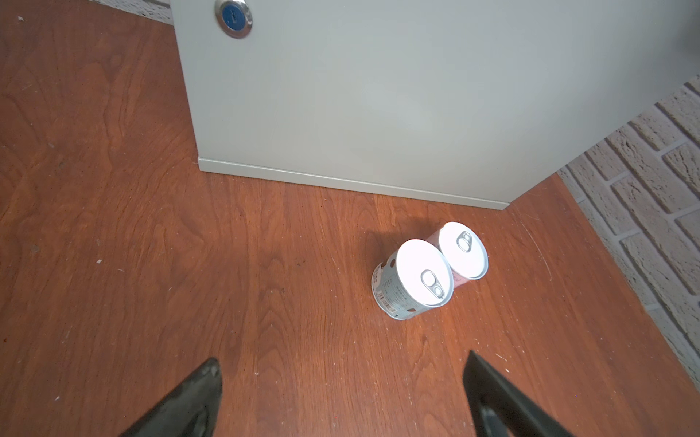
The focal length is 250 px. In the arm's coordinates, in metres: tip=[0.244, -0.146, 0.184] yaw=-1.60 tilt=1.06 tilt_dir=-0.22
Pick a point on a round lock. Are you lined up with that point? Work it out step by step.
Round lock: pixel (234, 17)
Going straight down, the gripper lands at: (279, 385)
Gap right in the picture ≈ -0.086 m
Gap up in the picture ≈ 0.217 m
Picture right, in the arm's axes = (cos(yaw), sin(yaw)) = (cos(-1.60), sin(-1.60)) = (-0.029, -1.000)
Picture up, in the arm's axes = (-sin(yaw), cos(yaw)) = (1.000, -0.029)
Move = gap right × picture right + gap up × picture up = -0.086 × (-0.029, -1.000) + 0.217 × (1.000, -0.029) = (0.219, 0.080) m
Goal = tip + move = (0.244, -0.146) + (0.219, 0.080) = (0.463, -0.066) m
Length of the move = √(0.219² + 0.080²) = 0.233 m
Lined up (within 0.02 m)? 0.233 ≥ 0.02, so no
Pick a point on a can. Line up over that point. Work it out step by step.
Can: pixel (412, 281)
Going straight down, the gripper lands at: (279, 385)
Gap right in the picture ≈ 0.119 m
Gap up in the picture ≈ 0.089 m
Picture right, in the arm's axes = (cos(yaw), sin(yaw)) = (cos(-1.60), sin(-1.60)) = (-0.029, -1.000)
Picture up, in the arm's axes = (-sin(yaw), cos(yaw)) = (1.000, -0.029)
Move = gap right × picture right + gap up × picture up = 0.119 × (-0.029, -1.000) + 0.089 × (1.000, -0.029) = (0.086, -0.122) m
Goal = tip + move = (0.244, -0.146) + (0.086, -0.122) = (0.330, -0.268) m
Length of the move = √(0.086² + (-0.122)²) = 0.149 m
Lined up already (within 0.02 m)? 0.149 ≥ 0.02, so no
